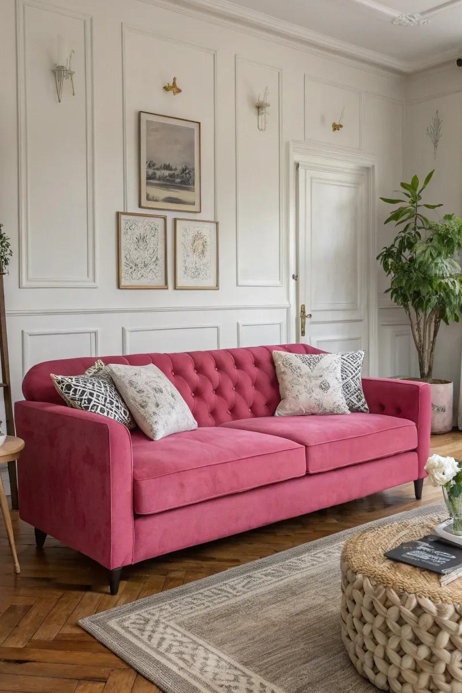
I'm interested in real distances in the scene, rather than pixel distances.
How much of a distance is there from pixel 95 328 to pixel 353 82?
3268 millimetres

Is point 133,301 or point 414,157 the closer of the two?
point 133,301

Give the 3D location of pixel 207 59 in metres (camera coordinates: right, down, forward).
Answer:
(-0.16, -2.04, 4.73)

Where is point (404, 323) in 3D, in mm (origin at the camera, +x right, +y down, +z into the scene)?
(1624, -221, 6331)

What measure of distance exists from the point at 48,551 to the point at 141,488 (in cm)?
75

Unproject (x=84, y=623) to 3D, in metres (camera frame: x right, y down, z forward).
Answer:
(-0.50, 0.95, 2.33)

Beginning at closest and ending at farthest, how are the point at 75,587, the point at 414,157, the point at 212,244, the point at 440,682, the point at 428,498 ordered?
the point at 440,682, the point at 75,587, the point at 428,498, the point at 212,244, the point at 414,157

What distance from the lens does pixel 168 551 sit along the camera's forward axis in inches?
108

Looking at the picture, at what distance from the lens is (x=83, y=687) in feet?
6.43

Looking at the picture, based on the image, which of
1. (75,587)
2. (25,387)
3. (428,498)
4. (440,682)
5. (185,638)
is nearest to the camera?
(440,682)

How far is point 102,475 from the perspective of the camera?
2525 millimetres

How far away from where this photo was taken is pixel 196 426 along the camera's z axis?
3.36m

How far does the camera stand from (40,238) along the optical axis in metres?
3.97

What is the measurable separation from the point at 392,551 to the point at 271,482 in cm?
109

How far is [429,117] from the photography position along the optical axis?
20.0 feet

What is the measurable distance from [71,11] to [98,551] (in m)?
3.21

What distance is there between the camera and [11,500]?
150 inches

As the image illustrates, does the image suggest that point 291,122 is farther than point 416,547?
Yes

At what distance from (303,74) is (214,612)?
4.35 metres

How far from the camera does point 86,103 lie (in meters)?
4.14

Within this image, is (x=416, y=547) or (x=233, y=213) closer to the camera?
(x=416, y=547)

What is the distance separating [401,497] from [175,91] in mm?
2989

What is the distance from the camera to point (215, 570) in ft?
9.23
